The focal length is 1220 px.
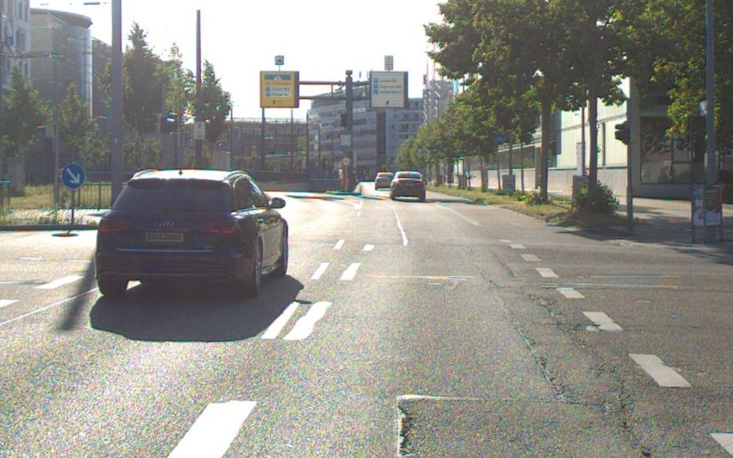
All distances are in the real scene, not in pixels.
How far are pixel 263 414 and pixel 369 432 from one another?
31.3 inches

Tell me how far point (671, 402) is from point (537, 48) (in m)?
36.7

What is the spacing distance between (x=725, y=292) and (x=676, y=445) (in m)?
8.80

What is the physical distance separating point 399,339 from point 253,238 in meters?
3.74

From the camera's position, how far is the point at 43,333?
11.4m

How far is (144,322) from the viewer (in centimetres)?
1229

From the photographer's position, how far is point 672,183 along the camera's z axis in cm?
5725

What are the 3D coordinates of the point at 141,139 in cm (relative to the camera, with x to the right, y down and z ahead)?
(-904, -346, 4940)

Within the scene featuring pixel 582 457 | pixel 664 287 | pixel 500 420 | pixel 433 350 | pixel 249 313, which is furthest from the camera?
pixel 664 287

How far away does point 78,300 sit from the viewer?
1413 cm

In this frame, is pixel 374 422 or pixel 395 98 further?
pixel 395 98

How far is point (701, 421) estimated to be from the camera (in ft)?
24.9

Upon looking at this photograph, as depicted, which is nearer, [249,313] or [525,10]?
[249,313]

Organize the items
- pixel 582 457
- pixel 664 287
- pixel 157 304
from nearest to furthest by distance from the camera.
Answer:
pixel 582 457
pixel 157 304
pixel 664 287

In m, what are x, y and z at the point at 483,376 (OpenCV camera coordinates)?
(0.88, 1.05, 9.09)

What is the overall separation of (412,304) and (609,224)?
71.6 feet

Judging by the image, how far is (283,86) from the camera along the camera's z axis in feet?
260

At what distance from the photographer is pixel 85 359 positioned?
984cm

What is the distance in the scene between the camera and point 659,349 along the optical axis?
34.5 feet

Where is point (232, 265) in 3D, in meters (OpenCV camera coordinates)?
(-1.42, 0.36, 13.07)

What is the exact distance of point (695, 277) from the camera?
57.1 feet

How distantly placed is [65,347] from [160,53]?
4006 centimetres

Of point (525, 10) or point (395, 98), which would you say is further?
point (395, 98)
